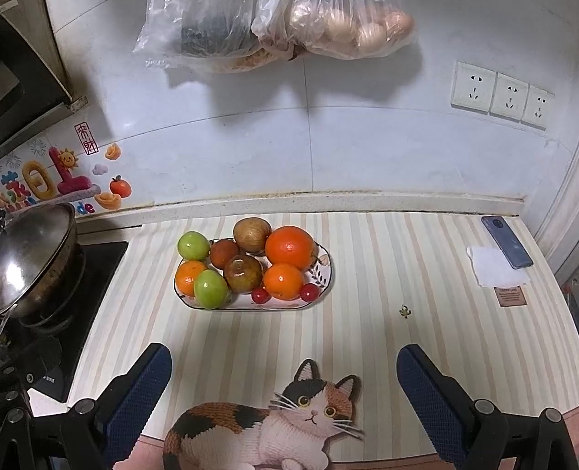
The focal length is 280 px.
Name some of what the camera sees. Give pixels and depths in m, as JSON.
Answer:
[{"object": "plate", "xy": [323, 276], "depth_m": 0.455}, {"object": "striped mat", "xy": [377, 322], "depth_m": 0.407}]

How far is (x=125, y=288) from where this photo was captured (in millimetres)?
502

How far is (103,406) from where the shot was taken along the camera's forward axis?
6.2 centimetres

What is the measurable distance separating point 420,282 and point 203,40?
491 millimetres

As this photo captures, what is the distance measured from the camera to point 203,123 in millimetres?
478

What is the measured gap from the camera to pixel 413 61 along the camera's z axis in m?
0.372

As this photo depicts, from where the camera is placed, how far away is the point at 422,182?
546 mm

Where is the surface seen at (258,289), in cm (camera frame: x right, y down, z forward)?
(-4.9, 8.6, 43.8)

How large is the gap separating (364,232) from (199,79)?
1.377ft

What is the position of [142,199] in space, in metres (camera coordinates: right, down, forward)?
(-0.345, -0.092, 0.606)

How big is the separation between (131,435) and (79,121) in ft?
2.062

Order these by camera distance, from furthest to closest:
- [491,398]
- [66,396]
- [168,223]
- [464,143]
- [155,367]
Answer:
[168,223]
[464,143]
[66,396]
[491,398]
[155,367]

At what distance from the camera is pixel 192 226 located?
0.615 meters

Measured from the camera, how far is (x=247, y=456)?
0.911 feet

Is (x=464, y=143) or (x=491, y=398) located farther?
(x=464, y=143)

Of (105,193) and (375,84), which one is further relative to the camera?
(105,193)

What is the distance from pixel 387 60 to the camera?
379 millimetres

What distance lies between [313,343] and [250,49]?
0.427m
